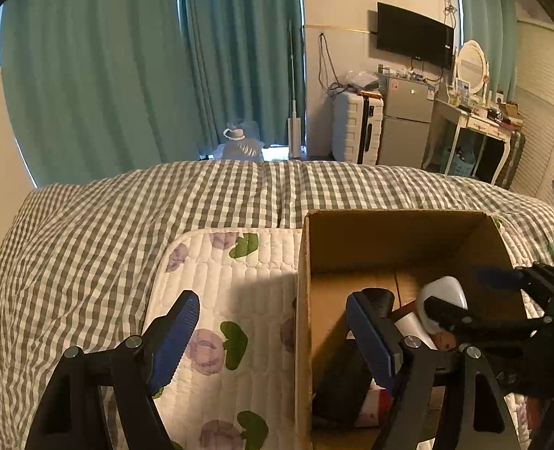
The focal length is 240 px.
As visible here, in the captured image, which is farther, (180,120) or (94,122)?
(180,120)

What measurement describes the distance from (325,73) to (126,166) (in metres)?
1.574

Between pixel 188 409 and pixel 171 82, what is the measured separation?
5.725 feet

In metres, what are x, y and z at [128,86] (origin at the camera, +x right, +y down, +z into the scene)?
(-0.742, -0.709, 0.870)

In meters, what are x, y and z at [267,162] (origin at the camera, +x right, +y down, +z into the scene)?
(-0.019, -0.120, 0.444)

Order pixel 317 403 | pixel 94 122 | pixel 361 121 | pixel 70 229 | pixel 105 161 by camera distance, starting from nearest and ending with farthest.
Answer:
pixel 317 403, pixel 70 229, pixel 94 122, pixel 105 161, pixel 361 121

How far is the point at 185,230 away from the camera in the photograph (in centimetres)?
30.5

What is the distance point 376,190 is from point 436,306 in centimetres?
26.4

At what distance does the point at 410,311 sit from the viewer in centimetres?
20.1

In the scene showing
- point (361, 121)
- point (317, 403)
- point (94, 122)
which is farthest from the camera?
point (361, 121)

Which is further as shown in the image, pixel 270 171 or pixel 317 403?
pixel 270 171

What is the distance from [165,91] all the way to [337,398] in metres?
1.685

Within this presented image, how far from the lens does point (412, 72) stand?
125.3cm

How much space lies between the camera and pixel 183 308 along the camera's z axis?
0.313 ft

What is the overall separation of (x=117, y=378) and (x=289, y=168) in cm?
41.4

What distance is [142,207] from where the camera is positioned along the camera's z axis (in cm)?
33.5

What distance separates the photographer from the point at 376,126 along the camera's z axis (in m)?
1.436

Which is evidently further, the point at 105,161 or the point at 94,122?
the point at 105,161

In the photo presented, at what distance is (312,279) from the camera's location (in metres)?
0.269

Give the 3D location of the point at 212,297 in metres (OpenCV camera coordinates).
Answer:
(-0.072, 0.081, 0.247)

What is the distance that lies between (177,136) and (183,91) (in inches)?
15.52

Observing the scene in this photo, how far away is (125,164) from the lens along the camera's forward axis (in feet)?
3.236

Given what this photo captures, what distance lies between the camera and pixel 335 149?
1.789 meters
